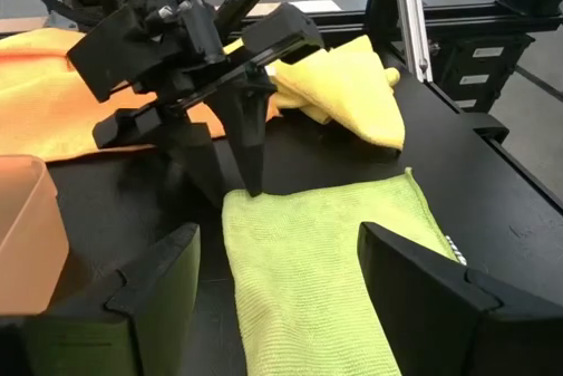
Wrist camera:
To avoid the towel at x=1, y=100, the gripper should sidestep right.
Compared with the green cloth at x=310, y=327, the towel at x=1, y=100 sits to the left in the photo.
The vertical direction in the picture that takes the towel at x=1, y=100 to the green cloth at x=310, y=327 is down.
toward the towel at x=1, y=100, the camera-relative depth direction for the green cloth at x=310, y=327: farther
